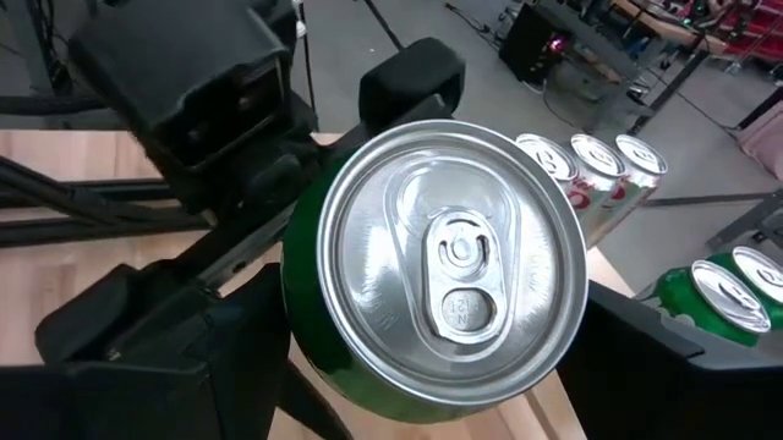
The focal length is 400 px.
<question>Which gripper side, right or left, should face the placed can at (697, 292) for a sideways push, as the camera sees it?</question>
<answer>right</answer>
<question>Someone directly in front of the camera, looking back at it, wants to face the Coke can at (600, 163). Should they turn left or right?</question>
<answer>left</answer>
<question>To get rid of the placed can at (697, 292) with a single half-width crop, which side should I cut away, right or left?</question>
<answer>right</answer>
